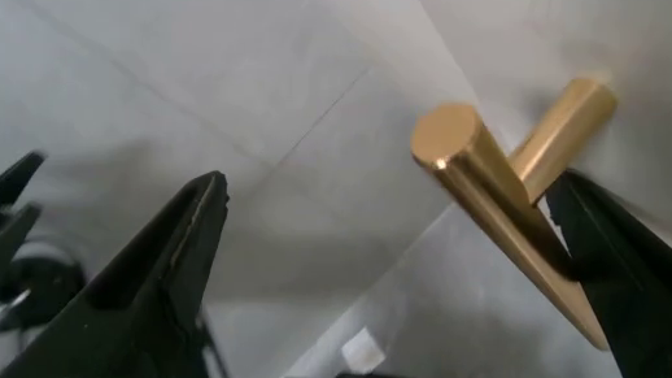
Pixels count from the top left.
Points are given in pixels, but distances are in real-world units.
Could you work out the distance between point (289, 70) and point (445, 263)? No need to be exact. about 505 mm
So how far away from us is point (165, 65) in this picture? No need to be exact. about 546 mm
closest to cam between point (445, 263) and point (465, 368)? point (465, 368)
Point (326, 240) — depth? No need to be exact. about 808 mm
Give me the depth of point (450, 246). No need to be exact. about 866 mm
